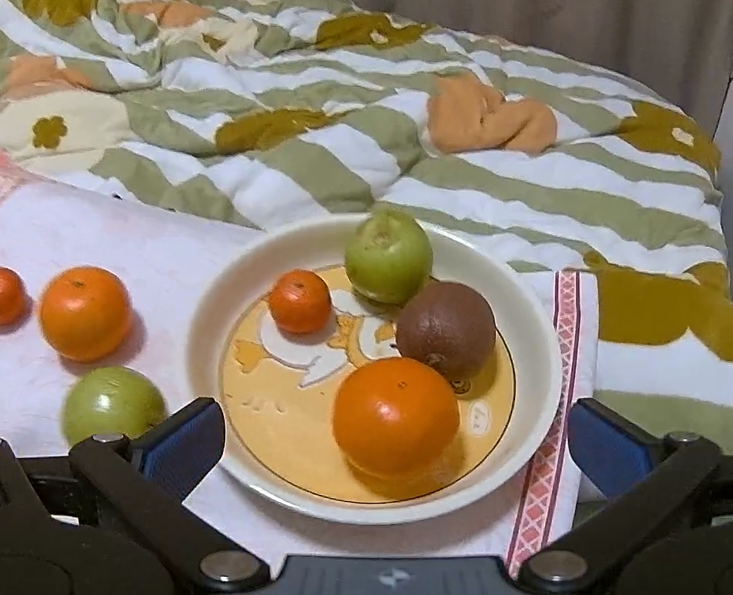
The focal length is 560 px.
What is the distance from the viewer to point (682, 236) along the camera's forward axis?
26.45 inches

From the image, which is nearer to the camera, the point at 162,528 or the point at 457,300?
the point at 162,528

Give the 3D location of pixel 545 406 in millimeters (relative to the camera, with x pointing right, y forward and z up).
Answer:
(87, 259, -54)

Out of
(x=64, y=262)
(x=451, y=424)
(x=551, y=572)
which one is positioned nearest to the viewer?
(x=551, y=572)

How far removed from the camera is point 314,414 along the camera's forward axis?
0.938 ft

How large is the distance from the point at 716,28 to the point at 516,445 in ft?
3.994

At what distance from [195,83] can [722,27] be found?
1.119 meters

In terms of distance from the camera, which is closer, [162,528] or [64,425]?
[162,528]

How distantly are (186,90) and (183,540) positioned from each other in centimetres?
98.7

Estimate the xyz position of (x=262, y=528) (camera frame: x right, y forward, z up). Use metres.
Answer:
(-0.050, 0.245, -0.109)

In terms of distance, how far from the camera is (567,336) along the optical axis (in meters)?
0.333

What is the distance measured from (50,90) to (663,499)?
3.538 ft

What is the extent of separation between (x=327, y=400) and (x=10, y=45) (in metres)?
1.214

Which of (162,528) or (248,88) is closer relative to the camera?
(162,528)

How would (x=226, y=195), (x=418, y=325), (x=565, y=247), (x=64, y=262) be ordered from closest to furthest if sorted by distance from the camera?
(x=418, y=325), (x=64, y=262), (x=565, y=247), (x=226, y=195)

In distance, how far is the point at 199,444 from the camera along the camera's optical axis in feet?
0.377

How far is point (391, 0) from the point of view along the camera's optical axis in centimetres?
131.8

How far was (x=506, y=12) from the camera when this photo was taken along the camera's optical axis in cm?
120.9

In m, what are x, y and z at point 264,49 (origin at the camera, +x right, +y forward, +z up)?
(-0.211, 1.044, 0.501)

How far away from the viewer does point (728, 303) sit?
46.8cm

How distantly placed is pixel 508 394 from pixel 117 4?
1.170 m

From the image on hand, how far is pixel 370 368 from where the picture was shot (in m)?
0.256

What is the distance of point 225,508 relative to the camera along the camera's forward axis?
0.251 m
